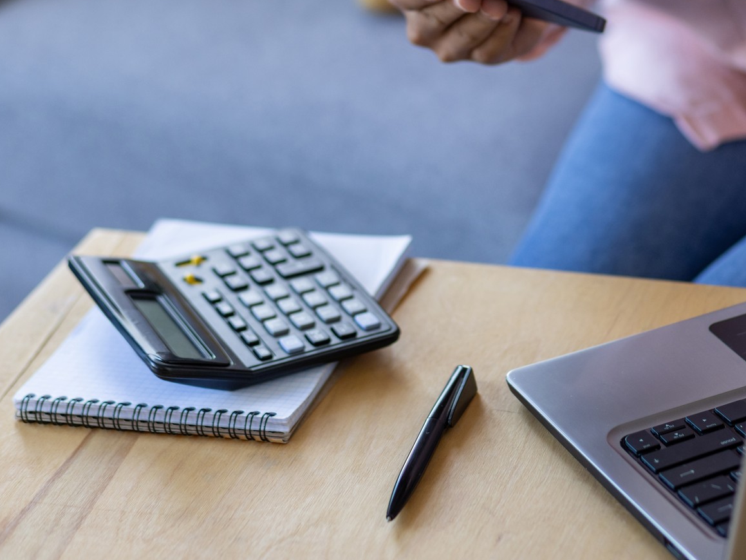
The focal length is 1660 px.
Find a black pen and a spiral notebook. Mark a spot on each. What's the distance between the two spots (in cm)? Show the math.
Black pen: at (432, 435), depth ≈ 75.9 cm
Spiral notebook: at (187, 409), depth ≈ 78.5 cm
Offset across the image ≈ 11.8 cm
Depth offset = 78.5 - 75.9 = 2.6 cm
Distance = sqrt(offset across the image^2 + depth offset^2) = sqrt(11.8^2 + 2.6^2) = 12.1 cm
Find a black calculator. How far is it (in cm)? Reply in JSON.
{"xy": [237, 309], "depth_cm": 83.7}
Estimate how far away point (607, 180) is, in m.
1.141
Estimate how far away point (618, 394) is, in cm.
77.6
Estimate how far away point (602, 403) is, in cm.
77.0
